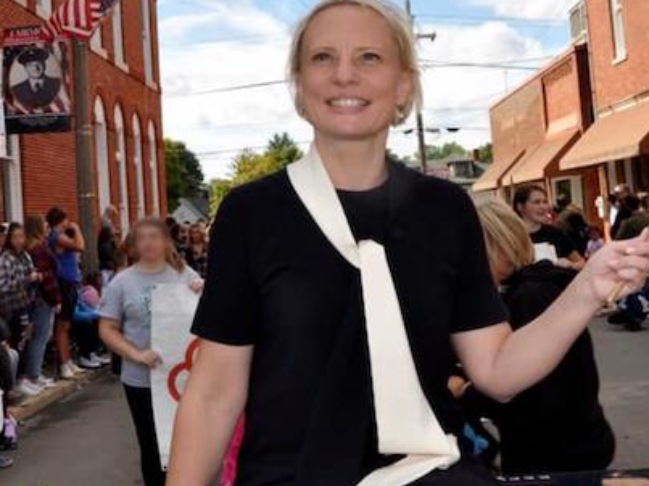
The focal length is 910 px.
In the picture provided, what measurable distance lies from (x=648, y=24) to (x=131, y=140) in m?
12.9

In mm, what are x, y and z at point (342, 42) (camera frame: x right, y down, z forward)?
(36, -403, 1804)

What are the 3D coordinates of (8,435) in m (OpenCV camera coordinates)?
(-2.79, 1.70, 8.14)

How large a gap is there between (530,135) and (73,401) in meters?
22.9

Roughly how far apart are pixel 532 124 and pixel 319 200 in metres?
29.4

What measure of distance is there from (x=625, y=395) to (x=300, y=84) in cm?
777

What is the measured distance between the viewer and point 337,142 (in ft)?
5.95

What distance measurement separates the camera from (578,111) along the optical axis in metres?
24.5

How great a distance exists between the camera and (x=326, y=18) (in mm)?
1834

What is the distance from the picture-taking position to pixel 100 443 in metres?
8.20

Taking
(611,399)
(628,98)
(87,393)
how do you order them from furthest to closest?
(628,98)
(87,393)
(611,399)

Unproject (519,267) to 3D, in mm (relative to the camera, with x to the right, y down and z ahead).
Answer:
(803, 102, 3717)

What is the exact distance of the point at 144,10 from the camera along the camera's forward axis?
26242 millimetres

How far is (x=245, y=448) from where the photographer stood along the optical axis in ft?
5.46

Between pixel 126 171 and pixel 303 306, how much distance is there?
22492mm

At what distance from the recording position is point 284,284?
1659 mm

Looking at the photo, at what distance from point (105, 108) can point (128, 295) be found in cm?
1626

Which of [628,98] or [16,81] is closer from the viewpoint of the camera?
[16,81]

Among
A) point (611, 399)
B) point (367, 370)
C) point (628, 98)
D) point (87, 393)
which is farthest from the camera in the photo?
point (628, 98)

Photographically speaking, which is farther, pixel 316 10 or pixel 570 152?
pixel 570 152

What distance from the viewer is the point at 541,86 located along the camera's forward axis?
93.1 ft

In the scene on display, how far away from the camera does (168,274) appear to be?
579 cm
